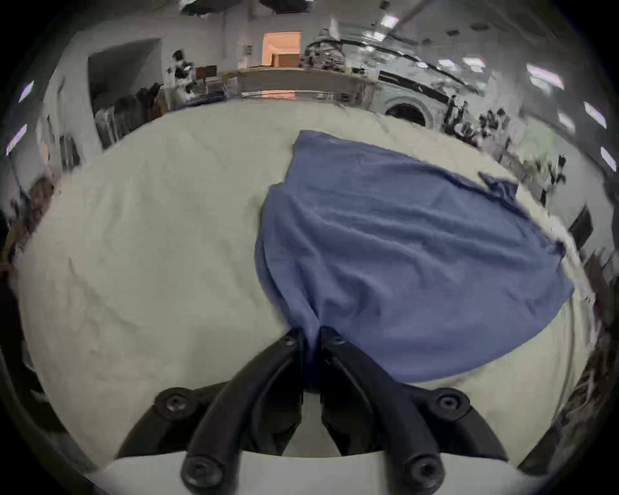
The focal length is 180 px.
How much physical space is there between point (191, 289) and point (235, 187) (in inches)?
4.60

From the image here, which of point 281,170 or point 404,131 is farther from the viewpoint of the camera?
point 404,131

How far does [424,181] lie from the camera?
0.24 meters

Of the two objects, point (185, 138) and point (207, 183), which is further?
point (185, 138)

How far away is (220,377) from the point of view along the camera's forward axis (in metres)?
0.09

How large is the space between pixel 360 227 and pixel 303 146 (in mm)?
161

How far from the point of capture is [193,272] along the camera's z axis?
0.12m

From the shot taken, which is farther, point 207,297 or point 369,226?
point 369,226

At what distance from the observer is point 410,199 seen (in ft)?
0.71

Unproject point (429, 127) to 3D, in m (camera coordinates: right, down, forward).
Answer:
(0.931, -0.945, 1.029)

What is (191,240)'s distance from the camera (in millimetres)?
139

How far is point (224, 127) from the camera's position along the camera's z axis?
12.27 inches

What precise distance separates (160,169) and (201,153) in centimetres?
7.2

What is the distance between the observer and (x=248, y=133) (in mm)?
287

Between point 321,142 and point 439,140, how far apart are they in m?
0.56

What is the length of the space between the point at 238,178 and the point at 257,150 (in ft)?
0.26

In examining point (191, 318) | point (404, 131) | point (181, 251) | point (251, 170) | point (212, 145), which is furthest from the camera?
point (404, 131)

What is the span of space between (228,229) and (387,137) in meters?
0.41

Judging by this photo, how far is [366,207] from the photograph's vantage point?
20.2 centimetres

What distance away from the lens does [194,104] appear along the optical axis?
0.55 metres

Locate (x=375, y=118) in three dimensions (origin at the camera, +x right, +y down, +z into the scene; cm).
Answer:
(23.1, -45.6, 51.5)

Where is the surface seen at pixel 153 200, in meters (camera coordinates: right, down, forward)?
(-0.188, -0.057, 0.164)

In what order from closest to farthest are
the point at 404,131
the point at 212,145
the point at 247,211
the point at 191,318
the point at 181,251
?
1. the point at 191,318
2. the point at 181,251
3. the point at 247,211
4. the point at 212,145
5. the point at 404,131
